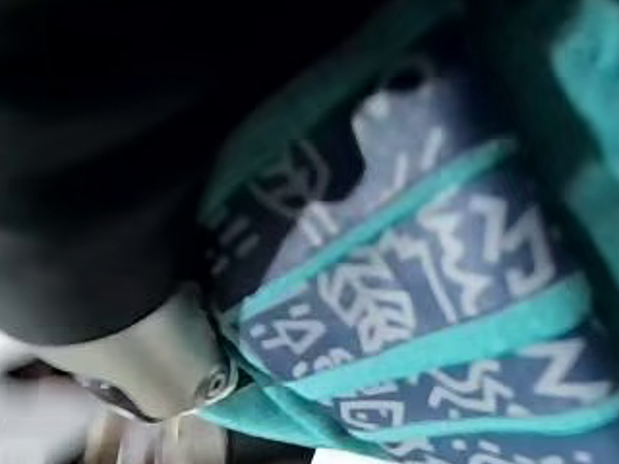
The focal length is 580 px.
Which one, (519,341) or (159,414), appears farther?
(159,414)

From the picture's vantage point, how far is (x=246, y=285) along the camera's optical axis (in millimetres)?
67

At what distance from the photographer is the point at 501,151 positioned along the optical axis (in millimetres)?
52

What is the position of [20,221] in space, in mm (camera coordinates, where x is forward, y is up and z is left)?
(60, 1, 28)

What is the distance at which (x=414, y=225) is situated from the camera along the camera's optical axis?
5.5 cm

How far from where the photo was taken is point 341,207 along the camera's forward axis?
0.059 metres

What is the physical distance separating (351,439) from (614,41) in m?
0.054

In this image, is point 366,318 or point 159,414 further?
point 159,414

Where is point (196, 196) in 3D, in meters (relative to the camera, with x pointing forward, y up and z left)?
(0.066, 0.004, 0.012)

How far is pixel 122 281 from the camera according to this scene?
0.068 metres

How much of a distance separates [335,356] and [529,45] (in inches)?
1.48

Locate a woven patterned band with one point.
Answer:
[436, 312]

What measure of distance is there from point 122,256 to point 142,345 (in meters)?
0.014

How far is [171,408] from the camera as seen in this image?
0.083 m

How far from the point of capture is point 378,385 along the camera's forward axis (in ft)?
0.211

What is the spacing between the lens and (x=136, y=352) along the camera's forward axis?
0.074 meters

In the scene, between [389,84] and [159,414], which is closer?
[389,84]
